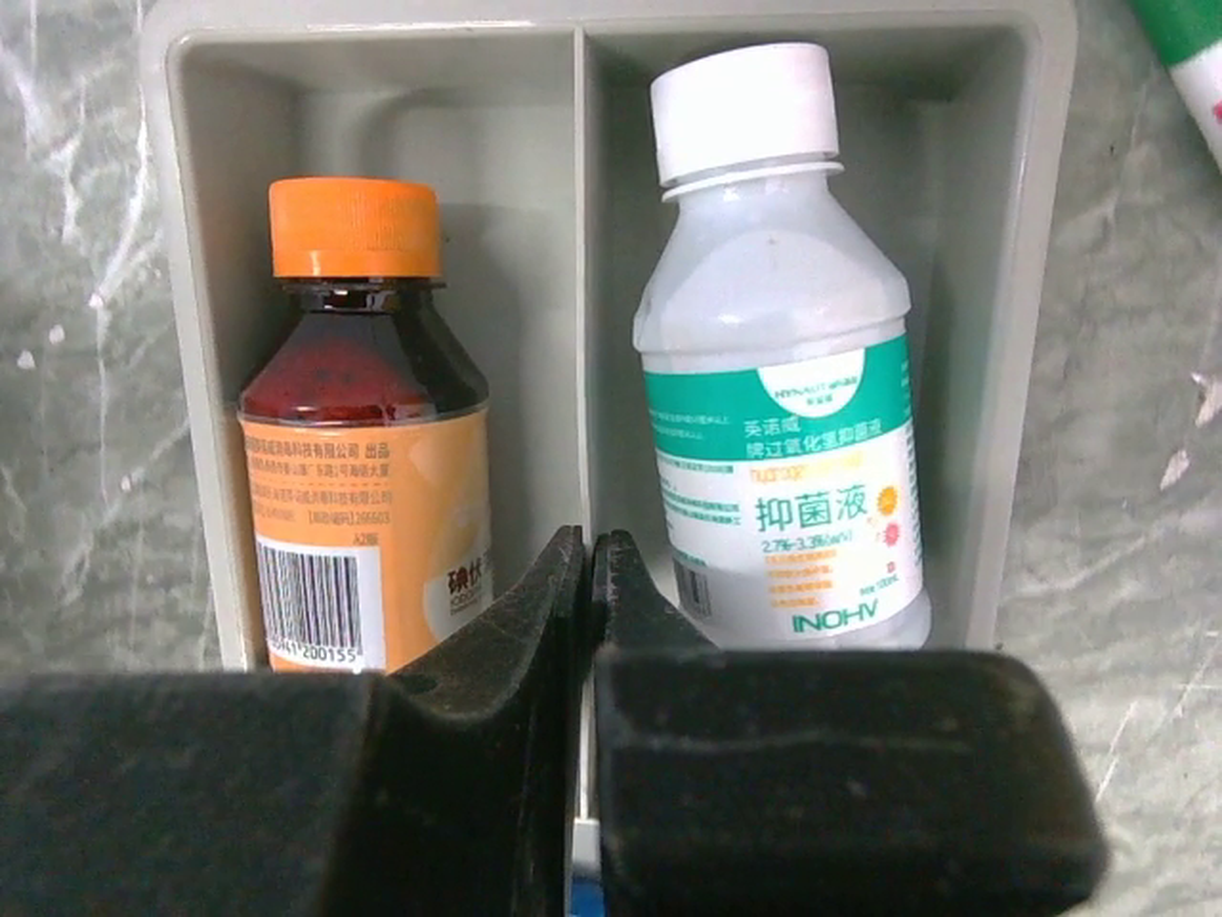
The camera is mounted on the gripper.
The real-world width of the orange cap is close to 1.6 cm.
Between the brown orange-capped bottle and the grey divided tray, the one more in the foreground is the brown orange-capped bottle.
